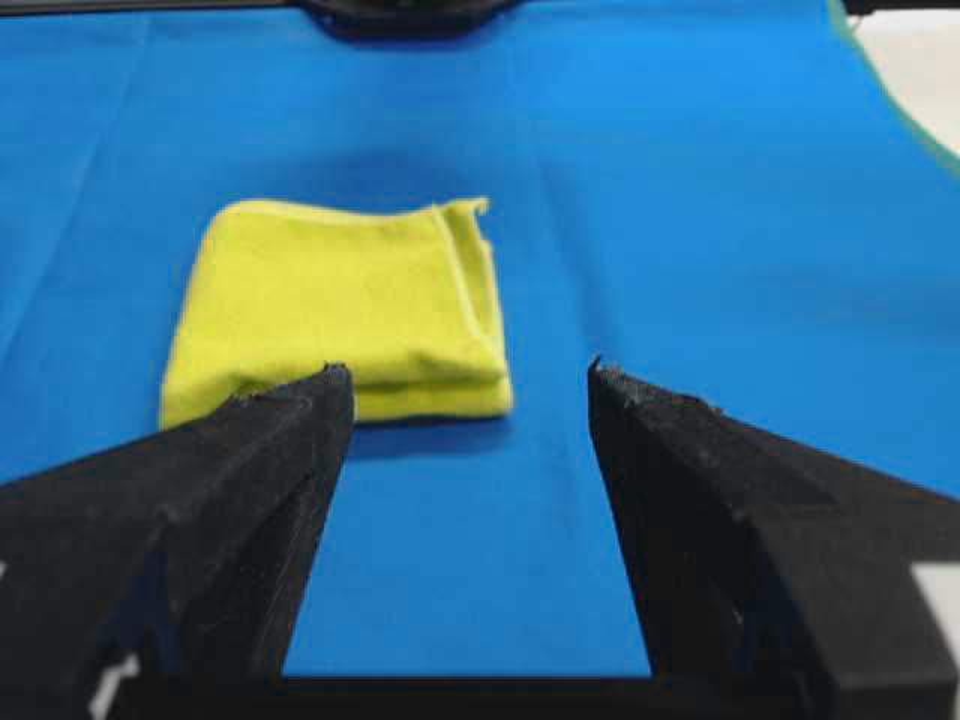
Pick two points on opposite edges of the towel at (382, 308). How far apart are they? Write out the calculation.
Actual size: about 14.4 cm
Endpoints: (182, 315), (499, 304)
Size in pixels = sqrt((499 - 182)^2 + (315 - 304)^2) = 317 px
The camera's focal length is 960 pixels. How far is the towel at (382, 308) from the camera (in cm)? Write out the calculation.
Depth = focal length * actual size / size in pixels = 960 * 14.4 / 317 = 43.6 cm
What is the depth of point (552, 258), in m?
0.503
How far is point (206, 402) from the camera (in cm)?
40.1
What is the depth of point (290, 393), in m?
0.142
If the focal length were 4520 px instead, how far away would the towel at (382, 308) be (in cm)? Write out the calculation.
Depth = focal length * actual size / size in pixels = 4520 * 14.4 / 317 = 205.3 cm
